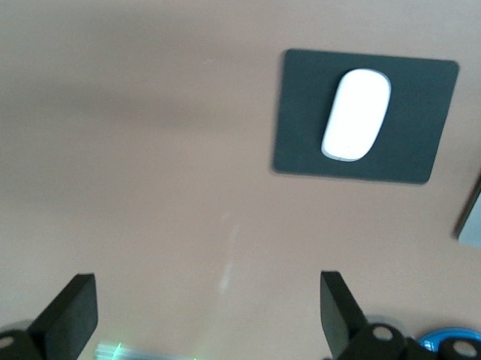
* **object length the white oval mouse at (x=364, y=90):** 11.5 cm
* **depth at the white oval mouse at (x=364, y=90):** 43.6 cm
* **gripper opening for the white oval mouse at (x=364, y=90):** 6.2 cm
